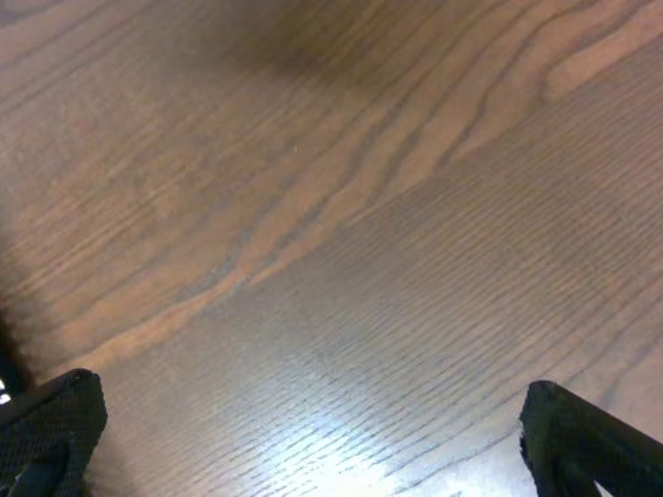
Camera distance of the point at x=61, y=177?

30.0 centimetres.

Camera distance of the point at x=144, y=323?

29.8 centimetres.

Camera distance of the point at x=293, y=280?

29.2 centimetres.

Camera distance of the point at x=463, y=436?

28.7 centimetres.

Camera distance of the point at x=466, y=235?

28.5 centimetres.

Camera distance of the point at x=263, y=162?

29.2 centimetres.

